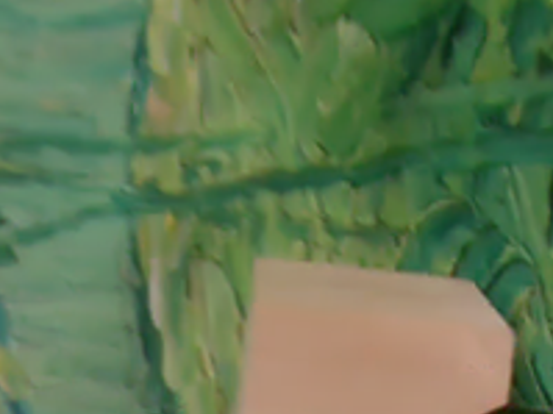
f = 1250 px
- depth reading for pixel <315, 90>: 33.4 centimetres
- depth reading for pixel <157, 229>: 33.7 centimetres
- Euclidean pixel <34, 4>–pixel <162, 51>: 3.5 centimetres
